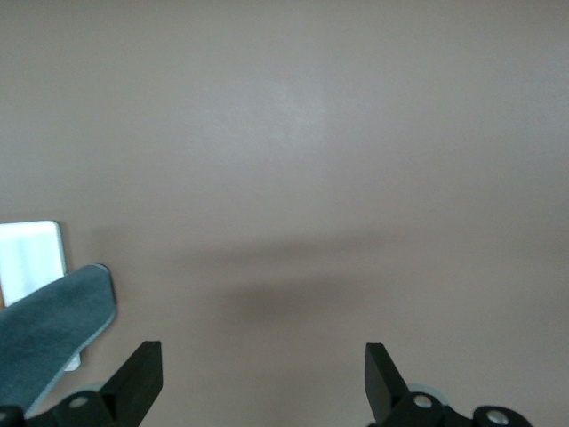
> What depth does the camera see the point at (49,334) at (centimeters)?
About 44.8cm.
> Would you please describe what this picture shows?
Two black gripper fingers reach in from the bottom edge over a mostly bare greyish-beige surface, with a dark blue-grey rounded item and a white item at the left.
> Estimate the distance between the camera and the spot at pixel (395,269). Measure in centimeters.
About 53.6cm.
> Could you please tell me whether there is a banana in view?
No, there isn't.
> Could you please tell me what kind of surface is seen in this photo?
A smooth, plain greyish-beige surface
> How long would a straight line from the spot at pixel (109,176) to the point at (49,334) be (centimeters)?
About 22.9cm.
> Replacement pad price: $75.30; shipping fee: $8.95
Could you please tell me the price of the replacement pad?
$75.30
